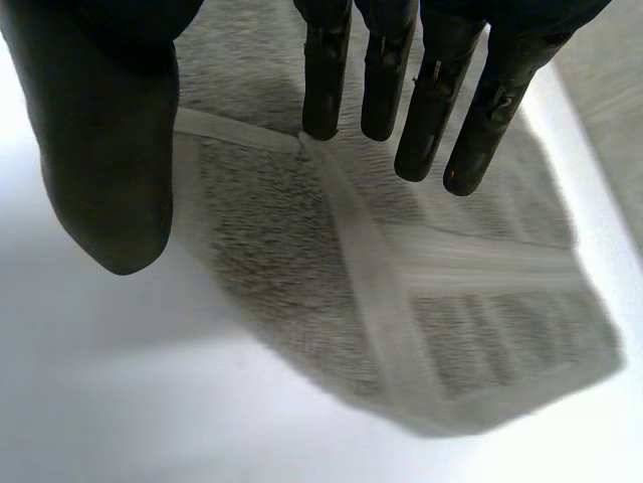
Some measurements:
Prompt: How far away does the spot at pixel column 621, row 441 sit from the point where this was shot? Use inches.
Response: 14

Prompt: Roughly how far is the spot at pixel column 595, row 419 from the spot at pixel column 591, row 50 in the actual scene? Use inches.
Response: 21

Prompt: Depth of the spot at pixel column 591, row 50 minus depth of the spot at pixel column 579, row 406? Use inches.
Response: 10

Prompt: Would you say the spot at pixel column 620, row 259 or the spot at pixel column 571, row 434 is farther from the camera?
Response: spot at pixel column 620, row 259

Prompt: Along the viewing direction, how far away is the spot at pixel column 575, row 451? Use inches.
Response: 13

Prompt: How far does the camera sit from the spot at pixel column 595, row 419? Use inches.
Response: 14

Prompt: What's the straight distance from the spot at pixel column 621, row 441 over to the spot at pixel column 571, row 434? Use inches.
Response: 3

